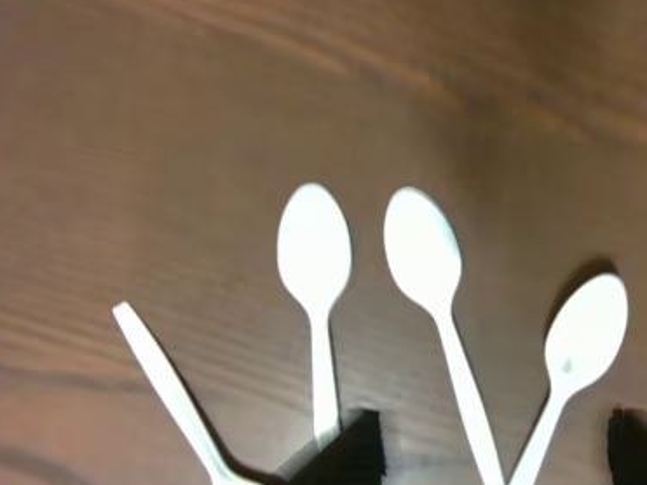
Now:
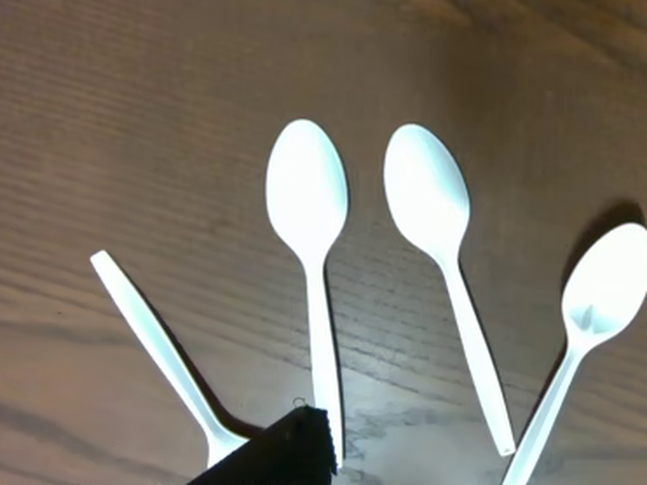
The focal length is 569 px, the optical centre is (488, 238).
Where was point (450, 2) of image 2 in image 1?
[444, 86]
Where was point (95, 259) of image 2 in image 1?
[117, 310]
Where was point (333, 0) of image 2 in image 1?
[342, 85]
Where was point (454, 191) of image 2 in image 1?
[446, 249]
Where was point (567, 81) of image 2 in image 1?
[546, 152]
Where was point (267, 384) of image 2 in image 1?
[271, 430]
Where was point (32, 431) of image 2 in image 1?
[45, 478]
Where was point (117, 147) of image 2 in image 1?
[145, 211]
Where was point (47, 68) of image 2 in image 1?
[89, 143]
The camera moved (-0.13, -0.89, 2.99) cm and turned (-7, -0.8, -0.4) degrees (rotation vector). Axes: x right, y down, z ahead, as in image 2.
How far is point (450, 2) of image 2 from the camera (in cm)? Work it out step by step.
In image 1: (444, 86)
Lens distortion: small
With the camera's turn undone = (444, 86) rotated by (7, 0.8, 0.4) degrees = (452, 9)
Shift in y = 9 - 2 = 7 px, too small to triangulate
Depth ≈ 26.6 cm
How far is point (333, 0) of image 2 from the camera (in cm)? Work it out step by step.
In image 1: (342, 85)
Lens distortion: small
With the camera's turn undone = (342, 85) rotated by (7, 0.8, 0.4) degrees = (346, 7)
Shift in x = 346 - 333 = 13 px
Pixels from centre = 346 - 488 = -142 px
Depth = (focal length · move right - pixels from centre · move ahead) / shift = (569 · (-0.13) - (-142) · 2.99) / 13 = (-73.97 - (-424.58)) / 13 = 350.61 / 13 = 27.0 cm
